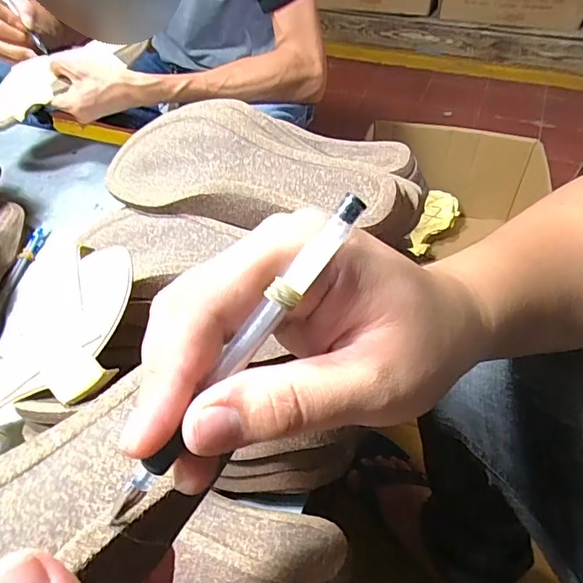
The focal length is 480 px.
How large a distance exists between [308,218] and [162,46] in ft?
2.858

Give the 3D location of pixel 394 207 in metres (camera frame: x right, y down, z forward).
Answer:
(0.072, -0.058, 0.340)

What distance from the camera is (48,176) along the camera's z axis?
65.2 centimetres

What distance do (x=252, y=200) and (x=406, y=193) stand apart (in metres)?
0.116

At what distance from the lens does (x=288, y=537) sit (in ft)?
0.955

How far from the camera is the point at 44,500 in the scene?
0.160 m

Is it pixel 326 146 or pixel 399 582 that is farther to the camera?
pixel 399 582

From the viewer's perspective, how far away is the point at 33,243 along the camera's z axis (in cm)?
54.9

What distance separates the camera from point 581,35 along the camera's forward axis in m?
1.899

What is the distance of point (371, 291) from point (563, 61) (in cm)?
222.3

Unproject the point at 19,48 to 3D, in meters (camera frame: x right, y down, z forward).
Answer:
(-0.345, -0.308, 0.625)

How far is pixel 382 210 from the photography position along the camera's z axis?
13.01 inches

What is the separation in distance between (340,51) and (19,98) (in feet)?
5.359

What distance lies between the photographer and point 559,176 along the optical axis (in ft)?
4.758

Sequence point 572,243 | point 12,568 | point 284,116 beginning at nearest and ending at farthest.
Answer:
point 12,568 → point 572,243 → point 284,116

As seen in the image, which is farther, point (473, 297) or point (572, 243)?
point (572, 243)

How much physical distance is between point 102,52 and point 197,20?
208 millimetres

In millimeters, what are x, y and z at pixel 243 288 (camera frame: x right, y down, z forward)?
(-15, -1, 155)

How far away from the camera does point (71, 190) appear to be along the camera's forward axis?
0.632 m

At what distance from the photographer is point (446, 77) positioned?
1.933 meters

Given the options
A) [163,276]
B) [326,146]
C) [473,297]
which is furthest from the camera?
[326,146]

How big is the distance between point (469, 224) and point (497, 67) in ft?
3.500

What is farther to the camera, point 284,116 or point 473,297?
point 284,116
